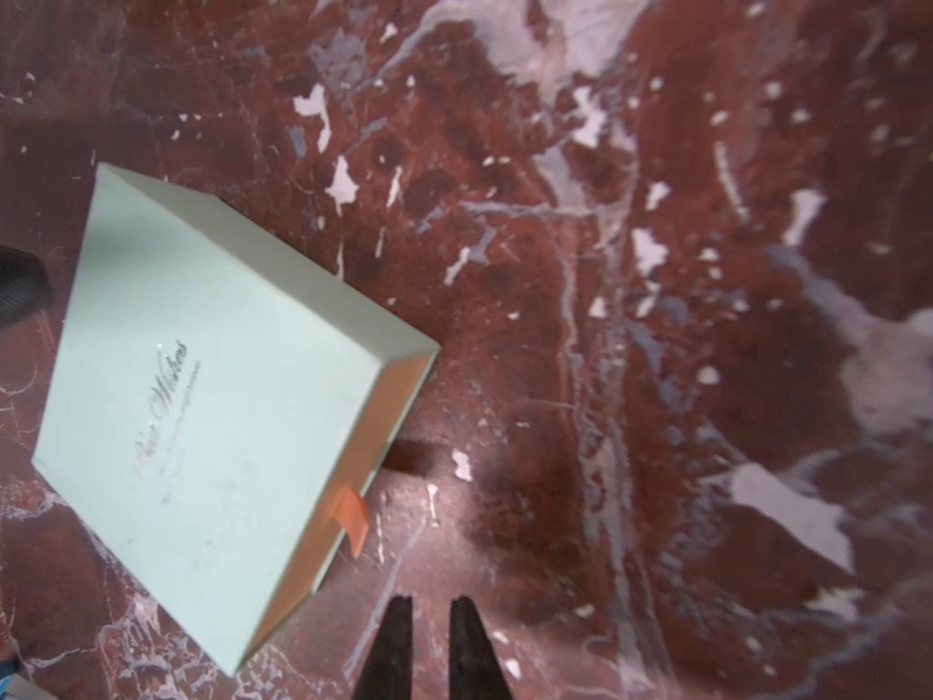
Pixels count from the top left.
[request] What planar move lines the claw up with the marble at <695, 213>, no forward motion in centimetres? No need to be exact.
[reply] right by 6 / up by 8
